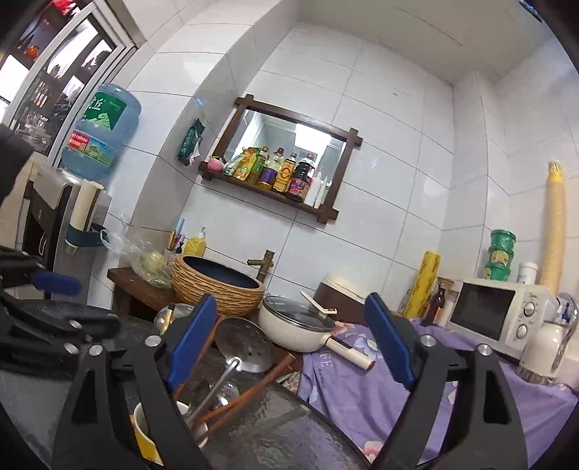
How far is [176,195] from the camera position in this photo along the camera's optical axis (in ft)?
3.327

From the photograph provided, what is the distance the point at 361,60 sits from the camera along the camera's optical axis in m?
1.245

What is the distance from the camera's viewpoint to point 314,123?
1.143 metres

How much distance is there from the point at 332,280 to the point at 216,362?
0.616 metres

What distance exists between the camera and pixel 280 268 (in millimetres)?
1131

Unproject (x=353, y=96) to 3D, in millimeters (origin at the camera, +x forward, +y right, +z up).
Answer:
(1213, 422, 895)

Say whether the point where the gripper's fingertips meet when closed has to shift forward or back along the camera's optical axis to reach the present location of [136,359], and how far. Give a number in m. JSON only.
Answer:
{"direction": "back", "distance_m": 0.072}

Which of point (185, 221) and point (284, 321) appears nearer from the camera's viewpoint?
point (284, 321)

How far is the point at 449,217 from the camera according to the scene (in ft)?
3.669

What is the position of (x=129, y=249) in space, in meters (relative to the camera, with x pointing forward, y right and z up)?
(0.661, -0.578, -0.058)

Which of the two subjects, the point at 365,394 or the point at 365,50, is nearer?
the point at 365,394

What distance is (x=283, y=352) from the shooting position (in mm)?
675

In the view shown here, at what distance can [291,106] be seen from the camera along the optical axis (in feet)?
3.938

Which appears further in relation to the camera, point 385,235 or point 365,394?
point 385,235

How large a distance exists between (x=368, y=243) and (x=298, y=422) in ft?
3.190

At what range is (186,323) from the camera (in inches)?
3.34

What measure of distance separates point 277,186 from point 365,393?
0.953 m

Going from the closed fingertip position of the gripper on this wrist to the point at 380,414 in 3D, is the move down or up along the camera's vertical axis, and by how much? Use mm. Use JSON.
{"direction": "down", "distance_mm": 479}

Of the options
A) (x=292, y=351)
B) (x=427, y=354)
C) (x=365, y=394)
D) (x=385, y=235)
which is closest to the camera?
(x=427, y=354)

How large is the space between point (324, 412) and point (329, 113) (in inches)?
57.37

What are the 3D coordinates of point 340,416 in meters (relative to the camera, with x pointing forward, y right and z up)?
(0.478, 0.153, -0.537)

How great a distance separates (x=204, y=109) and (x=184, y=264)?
0.734 m

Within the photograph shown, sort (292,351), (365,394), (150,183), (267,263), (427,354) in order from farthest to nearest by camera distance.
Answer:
(267,263) → (150,183) → (292,351) → (365,394) → (427,354)

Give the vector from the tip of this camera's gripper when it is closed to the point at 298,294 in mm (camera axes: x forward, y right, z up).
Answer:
(993, 51, -278)

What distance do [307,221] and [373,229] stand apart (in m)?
0.370

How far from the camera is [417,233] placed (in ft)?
3.808

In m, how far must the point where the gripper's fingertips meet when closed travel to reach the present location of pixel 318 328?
0.613
